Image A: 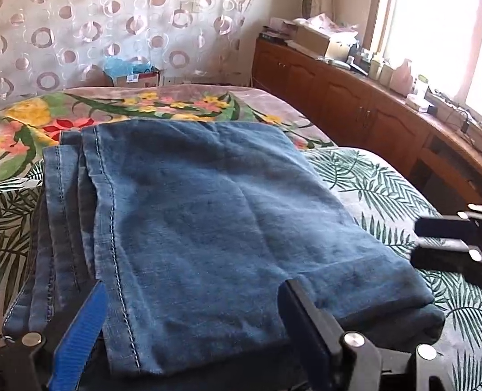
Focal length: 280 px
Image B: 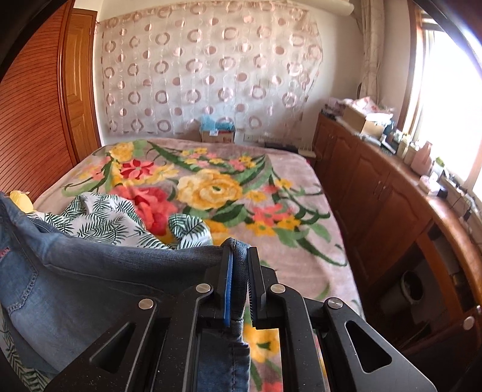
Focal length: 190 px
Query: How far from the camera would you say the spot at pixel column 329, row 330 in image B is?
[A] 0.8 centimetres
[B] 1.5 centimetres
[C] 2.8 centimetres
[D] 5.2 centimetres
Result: [D]
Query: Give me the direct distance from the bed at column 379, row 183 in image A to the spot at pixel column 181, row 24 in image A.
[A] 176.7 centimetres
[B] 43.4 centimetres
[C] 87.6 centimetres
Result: [A]
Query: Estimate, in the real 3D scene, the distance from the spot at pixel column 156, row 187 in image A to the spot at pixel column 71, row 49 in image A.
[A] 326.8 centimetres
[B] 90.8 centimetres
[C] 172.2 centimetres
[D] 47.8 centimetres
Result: [C]
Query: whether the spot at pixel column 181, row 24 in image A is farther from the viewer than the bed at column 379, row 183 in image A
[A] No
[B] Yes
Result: [B]
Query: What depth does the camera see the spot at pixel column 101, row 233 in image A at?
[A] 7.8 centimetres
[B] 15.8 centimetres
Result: [B]
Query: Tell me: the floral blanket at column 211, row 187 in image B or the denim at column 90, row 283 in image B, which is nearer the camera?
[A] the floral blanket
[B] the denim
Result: [B]
